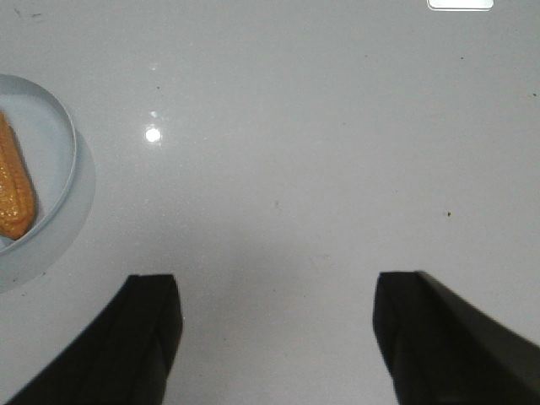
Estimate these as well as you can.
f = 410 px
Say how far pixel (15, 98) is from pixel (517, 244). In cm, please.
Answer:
47.6 centimeters.
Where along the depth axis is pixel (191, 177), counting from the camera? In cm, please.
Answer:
37.4 centimeters.
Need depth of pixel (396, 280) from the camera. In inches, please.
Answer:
4.1 inches.
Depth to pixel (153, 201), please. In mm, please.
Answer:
366 millimeters.
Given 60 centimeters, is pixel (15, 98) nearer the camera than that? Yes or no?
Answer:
Yes.
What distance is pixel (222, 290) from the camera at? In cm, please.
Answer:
33.8 centimeters.
